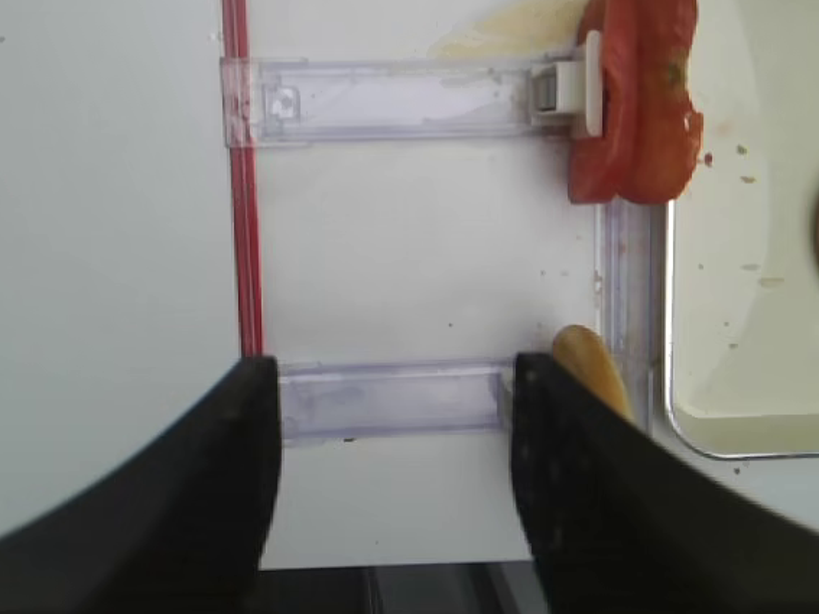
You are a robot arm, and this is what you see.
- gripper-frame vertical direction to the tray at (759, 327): down
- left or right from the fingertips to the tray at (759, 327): right
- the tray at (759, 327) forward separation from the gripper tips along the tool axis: 19.0 centimetres
